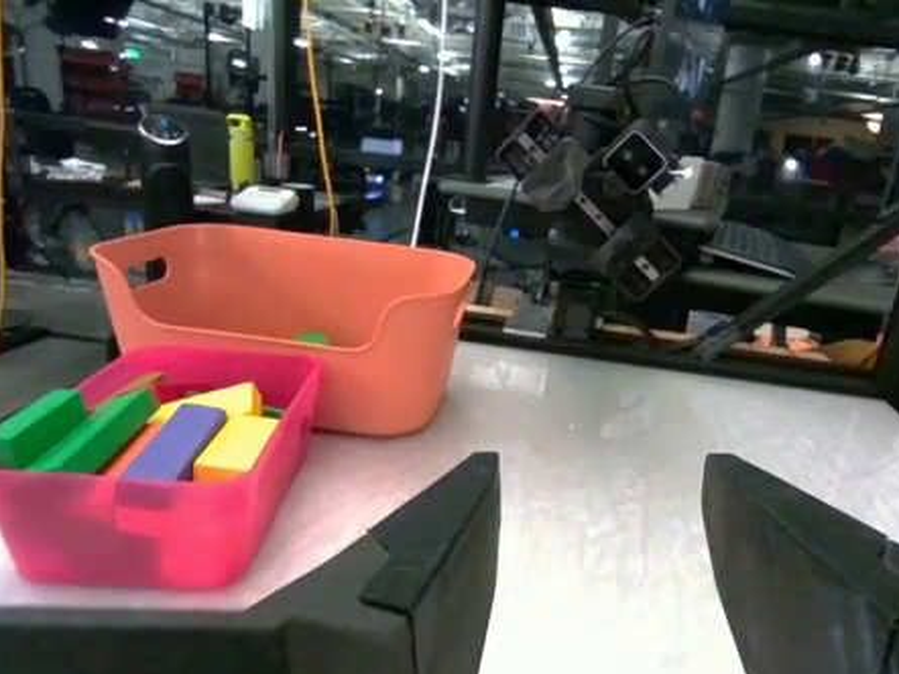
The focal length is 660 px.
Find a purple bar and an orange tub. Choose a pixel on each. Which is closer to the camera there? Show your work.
Purple bar: pixel (163, 465), depth ~ 31.5 cm
Orange tub: pixel (263, 286), depth ~ 62.7 cm
Compare the depths: 31.5 < 62.7
Closer to the camera: purple bar
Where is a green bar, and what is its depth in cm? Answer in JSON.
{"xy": [27, 434], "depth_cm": 31.4}
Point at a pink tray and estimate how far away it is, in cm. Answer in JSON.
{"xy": [96, 530], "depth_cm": 30.6}
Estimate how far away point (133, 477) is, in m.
0.300
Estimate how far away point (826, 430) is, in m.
0.632
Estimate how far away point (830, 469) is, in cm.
55.6
